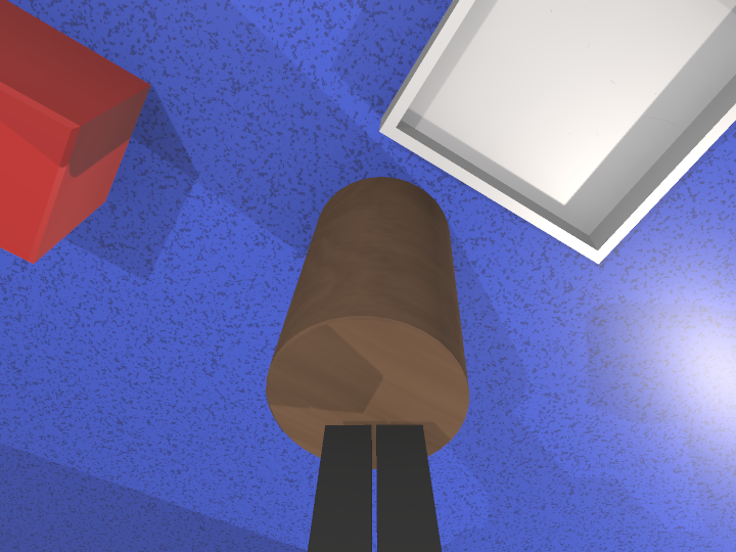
(1) Depth to the cylinder at x=373, y=322, please.
Solution: ~13.0 cm
(2) How far away does the surface at x=414, y=127 sit from the point where this was shot?
Solution: ~19.2 cm
(3) Camera-to-surface at x=54, y=183 range?
Solution: ~16.0 cm
(4) the block at x=56, y=131 further from lens than the surface at x=505, y=434
Solution: Nope
(5) Is it the case that the surface at x=141, y=246 lies farther from the camera than the surface at x=315, y=26?
Solution: Yep
(6) I want to know how far the tray at x=571, y=105 is from the block at x=56, y=131.
Solution: ~15.3 cm
